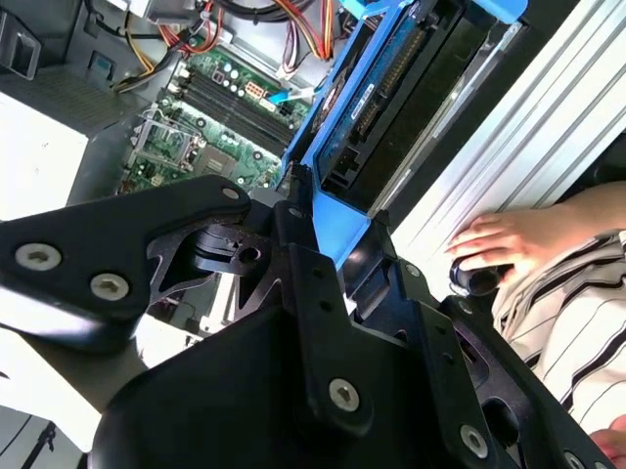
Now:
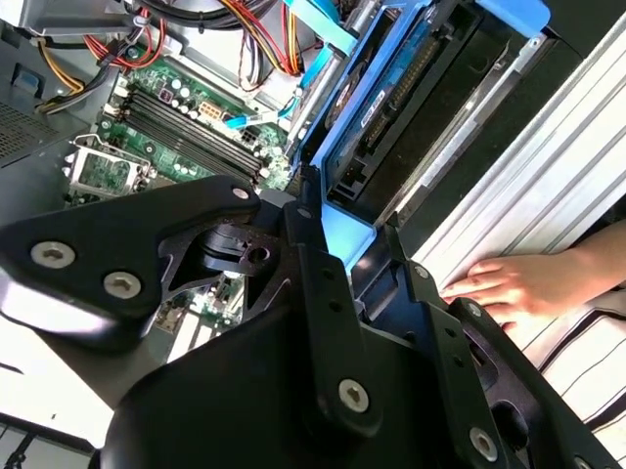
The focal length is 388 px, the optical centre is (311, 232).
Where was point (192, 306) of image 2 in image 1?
hidden
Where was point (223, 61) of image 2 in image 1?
[265, 49]
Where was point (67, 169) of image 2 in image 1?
[134, 139]
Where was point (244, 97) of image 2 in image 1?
[280, 79]
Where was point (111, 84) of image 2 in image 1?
[171, 68]
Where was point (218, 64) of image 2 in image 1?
[261, 52]
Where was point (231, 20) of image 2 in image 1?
[280, 13]
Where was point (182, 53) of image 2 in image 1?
[231, 42]
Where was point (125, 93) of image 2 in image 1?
[187, 74]
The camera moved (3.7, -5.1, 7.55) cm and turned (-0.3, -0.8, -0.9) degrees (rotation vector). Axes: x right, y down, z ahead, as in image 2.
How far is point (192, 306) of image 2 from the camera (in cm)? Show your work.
In image 1: hidden, so can't triangulate
Estimated depth ~ 46.6 cm
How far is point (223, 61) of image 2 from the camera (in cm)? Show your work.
In image 1: (265, 49)
Lens distortion: small
With the camera's turn undone = (265, 49) rotated by (0.3, 0.8, 0.9) degrees = (273, 46)
Parallax in x = 273 - 223 = 50 px
Pixels from centre = 273 - 311 = -38 px
Depth = (focal length * move right - pixels from centre * move ahead) / parallax = (388 * 3.7 - (-38) * 7.55) / 50 = (1435.6 - (-286.9)) / 50 = 1722.5 / 50 = 34.5 cm
